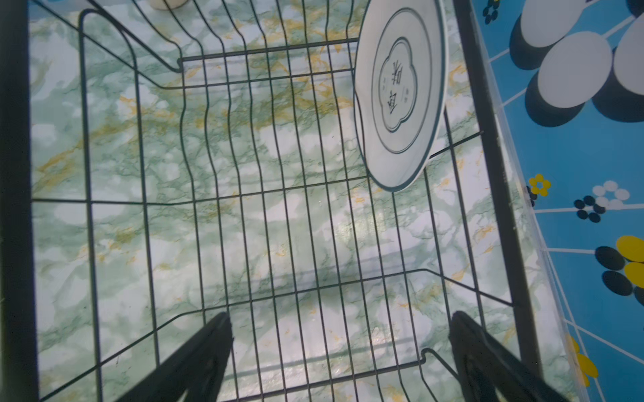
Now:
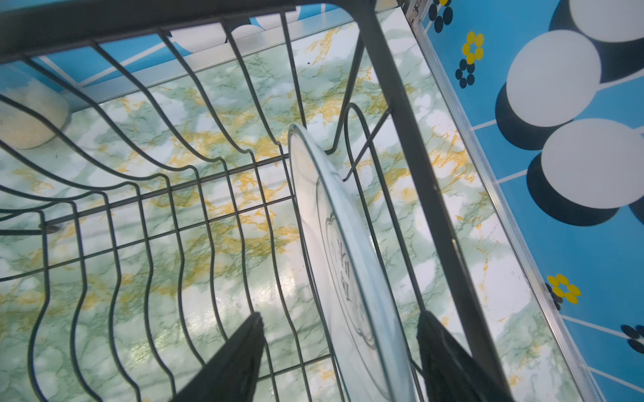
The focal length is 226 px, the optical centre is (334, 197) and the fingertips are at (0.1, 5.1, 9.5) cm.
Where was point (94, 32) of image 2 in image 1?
out of view
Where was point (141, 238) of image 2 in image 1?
[239, 87]
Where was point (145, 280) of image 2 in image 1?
[239, 116]
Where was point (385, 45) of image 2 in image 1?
out of view
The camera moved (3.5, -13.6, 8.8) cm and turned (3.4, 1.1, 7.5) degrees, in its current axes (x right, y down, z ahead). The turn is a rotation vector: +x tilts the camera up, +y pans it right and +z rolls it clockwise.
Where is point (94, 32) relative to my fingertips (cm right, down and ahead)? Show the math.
Same point in image 1: out of view, so can't triangulate
Estimated depth ≈ 8.0 cm
Right of the camera ≈ -8.6 cm
Down from the camera ≈ -5.4 cm
From the fingertips = (right, down, depth) - fingertips = (-8.6, -5.4, 8.0) - (0.1, 5.1, 9.5) = (-8.7, -10.5, -1.5) cm
Is that point where the fingertips would close? no
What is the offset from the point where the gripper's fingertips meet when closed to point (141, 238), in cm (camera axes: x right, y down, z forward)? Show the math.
Same point in image 1: (239, 87)
Lens distortion: small, but non-square pixels can throw off triangulation
Estimated depth ≈ 21.3 cm
Right of the camera ≈ -18.3 cm
Down from the camera ≈ 3.7 cm
From the fingertips = (right, down, depth) - fingertips = (-18.3, 3.7, 21.3) - (0.1, 5.1, 9.5) = (-18.4, -1.4, 11.8) cm
Is that point where the fingertips would close? no
